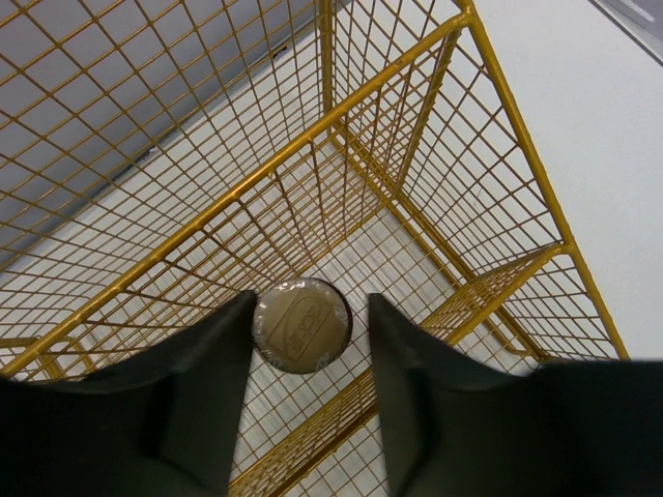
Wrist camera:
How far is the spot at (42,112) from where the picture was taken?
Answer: 0.267 metres
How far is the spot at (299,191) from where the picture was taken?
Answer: 0.330 metres
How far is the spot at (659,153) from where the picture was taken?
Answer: 0.323 metres
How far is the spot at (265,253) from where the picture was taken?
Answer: 0.317 metres
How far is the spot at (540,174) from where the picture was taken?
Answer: 0.136 metres
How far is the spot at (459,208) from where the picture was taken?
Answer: 0.314 metres
